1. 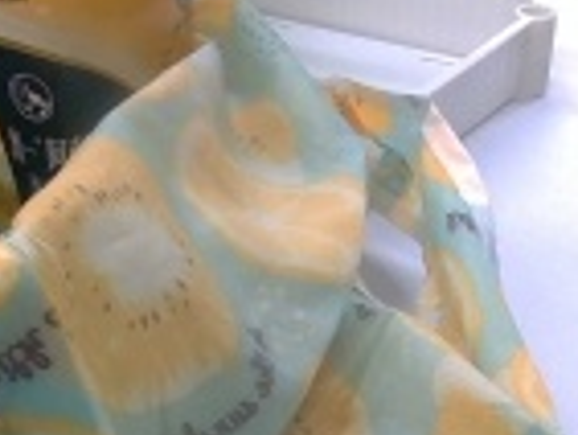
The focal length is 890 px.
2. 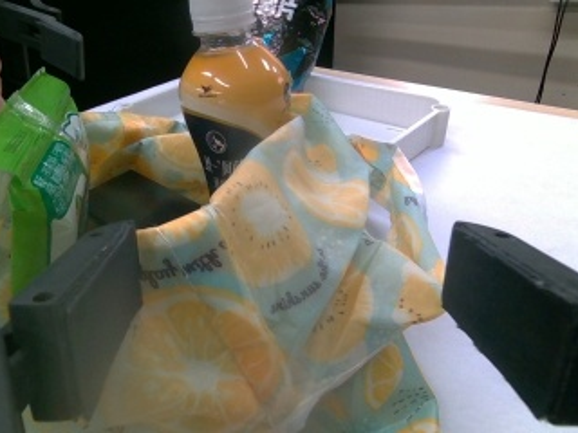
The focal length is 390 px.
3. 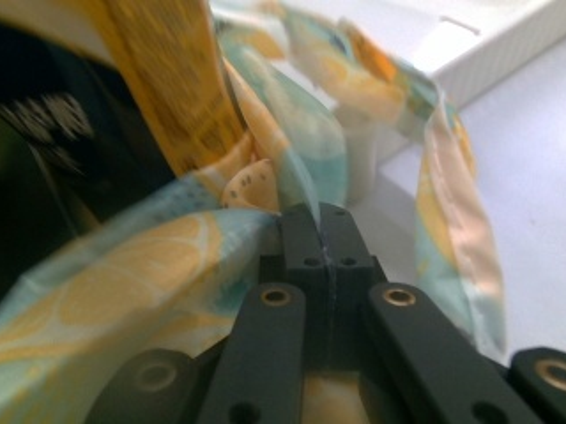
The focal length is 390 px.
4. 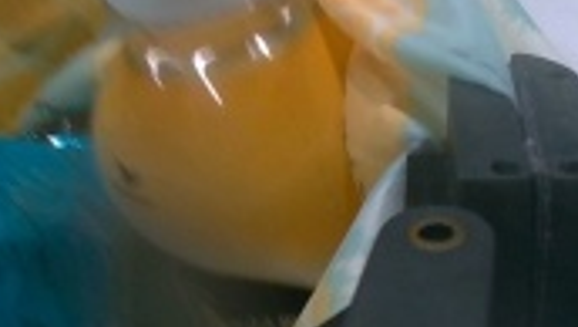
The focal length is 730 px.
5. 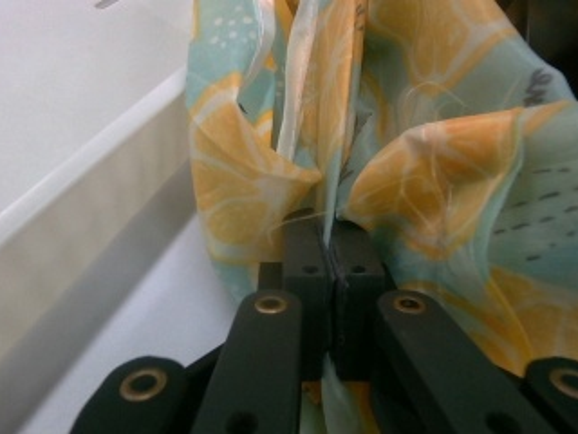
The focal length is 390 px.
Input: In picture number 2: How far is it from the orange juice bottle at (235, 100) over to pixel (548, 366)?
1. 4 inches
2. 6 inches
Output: 2. 6 inches
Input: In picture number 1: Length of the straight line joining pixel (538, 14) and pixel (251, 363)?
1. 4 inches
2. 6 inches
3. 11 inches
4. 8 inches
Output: 3. 11 inches
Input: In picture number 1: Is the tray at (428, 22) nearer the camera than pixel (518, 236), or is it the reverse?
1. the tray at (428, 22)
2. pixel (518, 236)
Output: 2. pixel (518, 236)
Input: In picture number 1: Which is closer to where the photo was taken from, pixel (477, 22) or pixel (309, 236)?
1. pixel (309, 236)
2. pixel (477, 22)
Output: 1. pixel (309, 236)
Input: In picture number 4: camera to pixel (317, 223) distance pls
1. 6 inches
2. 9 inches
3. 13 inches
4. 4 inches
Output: 4. 4 inches
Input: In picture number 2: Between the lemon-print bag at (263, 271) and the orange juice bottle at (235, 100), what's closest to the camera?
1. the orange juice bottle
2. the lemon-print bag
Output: 2. the lemon-print bag
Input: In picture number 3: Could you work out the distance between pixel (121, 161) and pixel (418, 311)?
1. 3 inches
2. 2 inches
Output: 1. 3 inches
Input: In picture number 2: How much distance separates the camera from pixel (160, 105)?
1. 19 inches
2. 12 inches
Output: 1. 19 inches
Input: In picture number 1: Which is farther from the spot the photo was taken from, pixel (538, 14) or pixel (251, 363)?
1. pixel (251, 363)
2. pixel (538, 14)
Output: 2. pixel (538, 14)
